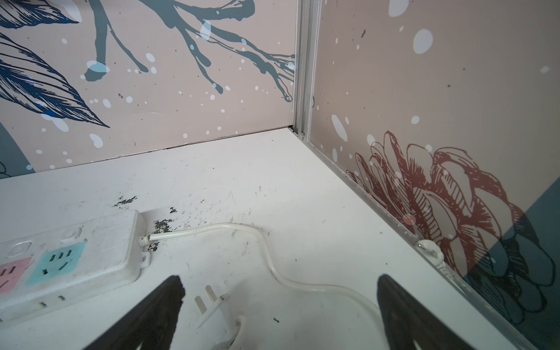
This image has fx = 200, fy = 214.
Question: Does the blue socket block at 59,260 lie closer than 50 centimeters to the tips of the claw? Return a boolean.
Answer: true

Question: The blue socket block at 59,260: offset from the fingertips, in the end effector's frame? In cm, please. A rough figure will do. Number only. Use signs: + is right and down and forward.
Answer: -21, 7, 7

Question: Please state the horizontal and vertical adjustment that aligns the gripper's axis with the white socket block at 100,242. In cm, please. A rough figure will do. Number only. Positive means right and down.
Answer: -19, 7

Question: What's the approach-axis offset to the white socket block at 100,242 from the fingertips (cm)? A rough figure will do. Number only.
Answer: 9

